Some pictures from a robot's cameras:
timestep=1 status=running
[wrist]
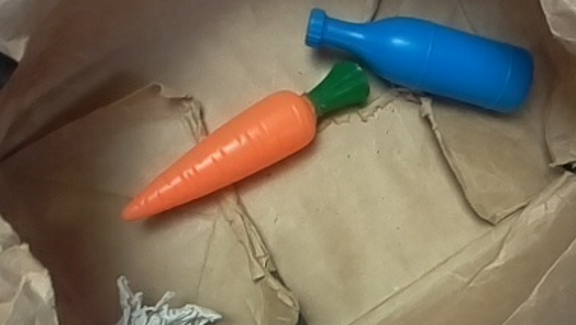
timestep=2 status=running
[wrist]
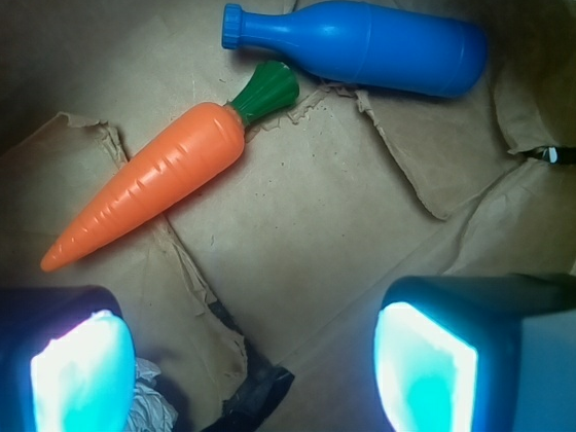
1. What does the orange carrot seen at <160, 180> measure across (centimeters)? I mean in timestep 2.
around 2.6 centimeters
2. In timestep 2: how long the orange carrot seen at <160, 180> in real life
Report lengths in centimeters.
around 12.7 centimeters
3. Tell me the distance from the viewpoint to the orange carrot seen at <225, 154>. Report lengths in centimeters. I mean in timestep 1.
around 22.1 centimeters
